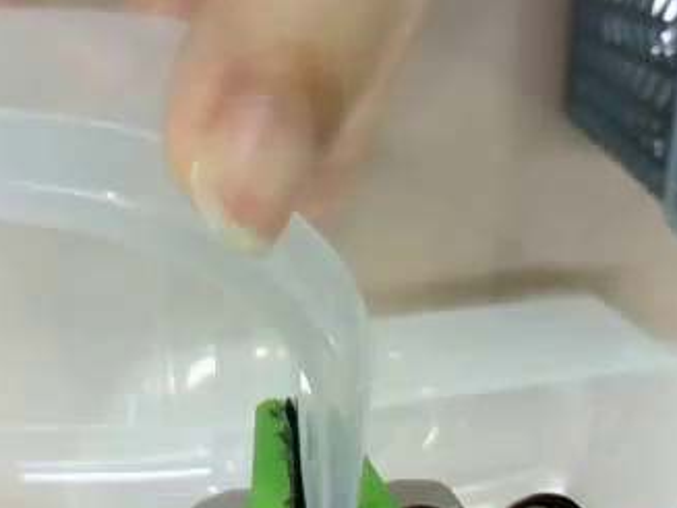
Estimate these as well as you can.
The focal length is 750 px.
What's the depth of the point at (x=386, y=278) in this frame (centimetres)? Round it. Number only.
41
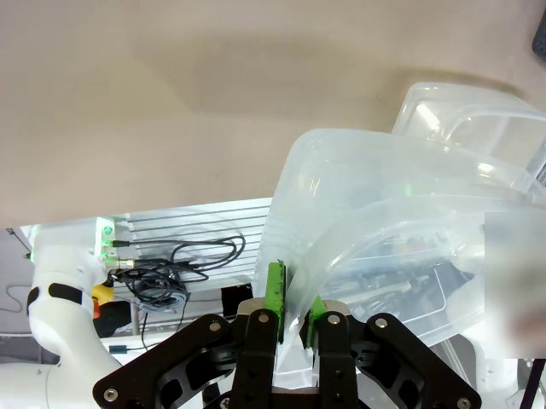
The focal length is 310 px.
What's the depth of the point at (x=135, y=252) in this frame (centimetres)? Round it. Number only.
57
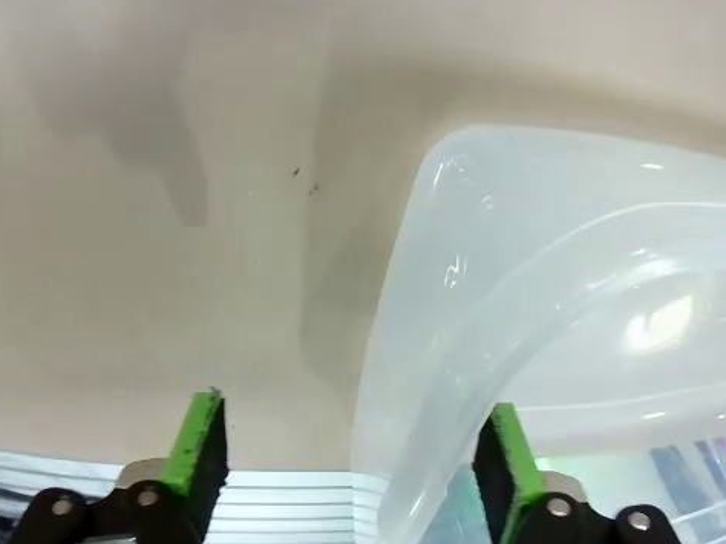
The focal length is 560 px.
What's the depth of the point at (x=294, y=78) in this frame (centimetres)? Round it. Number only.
15
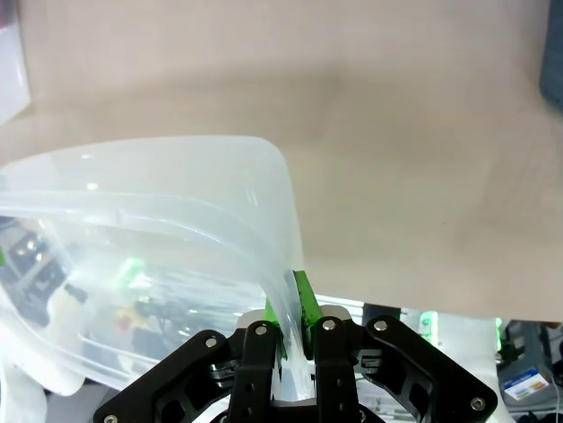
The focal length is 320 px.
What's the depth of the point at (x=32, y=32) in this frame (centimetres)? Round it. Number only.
32
